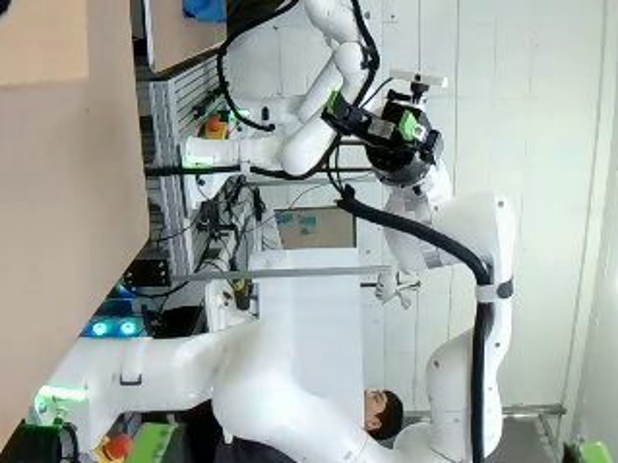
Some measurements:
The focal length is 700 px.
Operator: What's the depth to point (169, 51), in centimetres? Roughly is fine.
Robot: Around 193 centimetres
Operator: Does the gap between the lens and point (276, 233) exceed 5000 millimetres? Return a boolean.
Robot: False
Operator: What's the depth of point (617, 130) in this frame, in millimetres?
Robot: Around 3395 millimetres
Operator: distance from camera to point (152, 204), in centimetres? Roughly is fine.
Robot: Around 210 centimetres
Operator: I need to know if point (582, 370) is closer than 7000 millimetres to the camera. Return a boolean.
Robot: True
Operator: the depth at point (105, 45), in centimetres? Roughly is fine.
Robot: Around 97 centimetres
